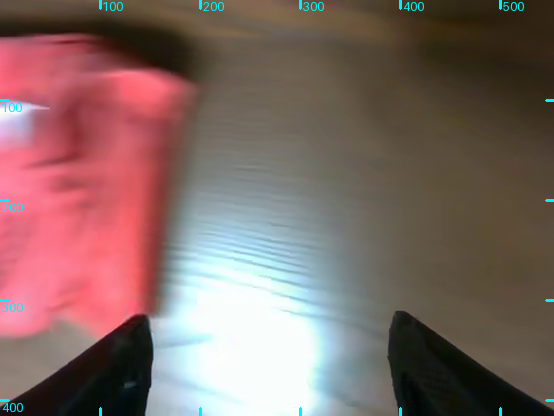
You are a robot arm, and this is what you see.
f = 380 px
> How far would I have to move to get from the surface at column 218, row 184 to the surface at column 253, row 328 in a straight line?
About 4.0 in, straight-line.
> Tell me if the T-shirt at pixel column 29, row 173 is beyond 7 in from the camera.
yes
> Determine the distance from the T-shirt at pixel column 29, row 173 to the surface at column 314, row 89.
Around 7.0 in, point to point.
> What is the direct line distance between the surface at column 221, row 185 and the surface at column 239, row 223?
Roughly 1.1 in.
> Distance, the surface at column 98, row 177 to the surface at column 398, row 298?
roughly 7.7 in
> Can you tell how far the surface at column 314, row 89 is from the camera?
8.7 in, roughly.
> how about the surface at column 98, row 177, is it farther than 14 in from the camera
no
